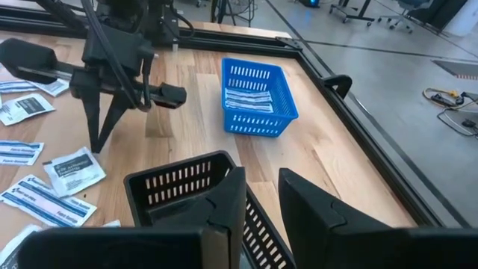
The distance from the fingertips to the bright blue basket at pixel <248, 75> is thirty-eight centimetres.
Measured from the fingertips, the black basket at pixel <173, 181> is seventeen centimetres away.
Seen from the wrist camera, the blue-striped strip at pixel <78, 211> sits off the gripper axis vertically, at eleven centimetres down.
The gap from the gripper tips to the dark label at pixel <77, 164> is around twenty-eight centimetres.
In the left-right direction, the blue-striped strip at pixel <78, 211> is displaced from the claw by eighteen centimetres to the left.
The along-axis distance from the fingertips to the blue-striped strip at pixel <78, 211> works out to eleven centimetres.
